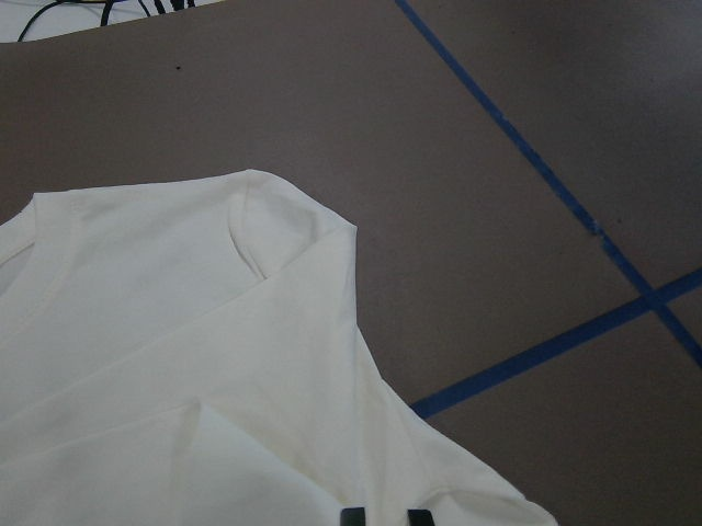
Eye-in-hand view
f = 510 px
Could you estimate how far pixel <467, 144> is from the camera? It's about 379 millimeters away.
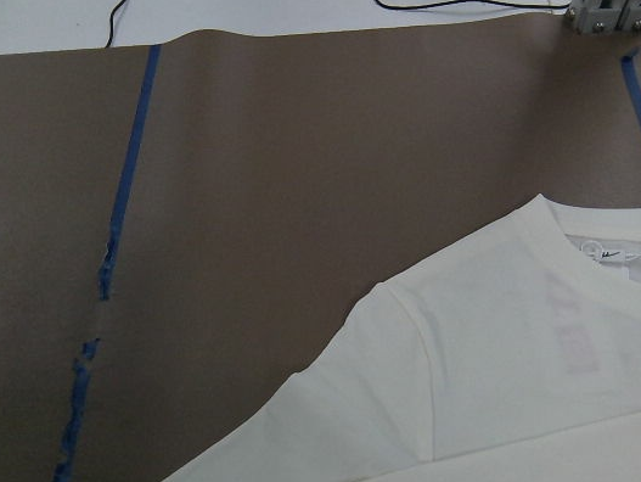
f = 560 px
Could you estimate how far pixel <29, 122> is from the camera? It's about 488 millimeters away.
